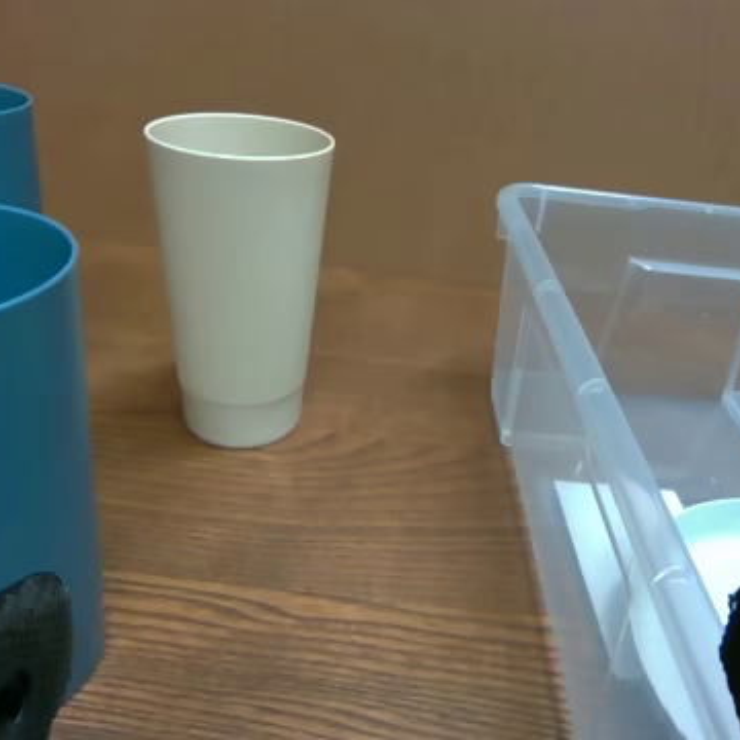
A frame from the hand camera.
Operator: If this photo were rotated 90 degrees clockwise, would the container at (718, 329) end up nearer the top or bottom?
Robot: bottom
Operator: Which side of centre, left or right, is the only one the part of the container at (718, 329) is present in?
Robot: right
